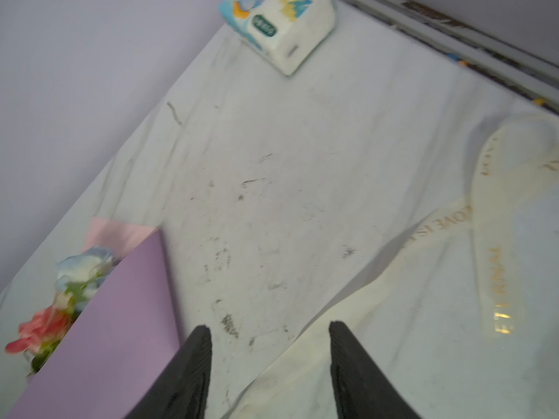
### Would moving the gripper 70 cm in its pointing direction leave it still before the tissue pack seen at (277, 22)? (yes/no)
no

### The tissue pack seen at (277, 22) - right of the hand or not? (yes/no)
yes

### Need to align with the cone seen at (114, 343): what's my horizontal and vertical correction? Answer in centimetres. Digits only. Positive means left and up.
+17.1, -17.3

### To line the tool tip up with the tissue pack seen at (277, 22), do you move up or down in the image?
up

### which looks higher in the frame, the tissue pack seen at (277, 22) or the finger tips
the tissue pack seen at (277, 22)

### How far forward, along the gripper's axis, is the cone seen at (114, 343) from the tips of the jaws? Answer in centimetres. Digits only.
11.5

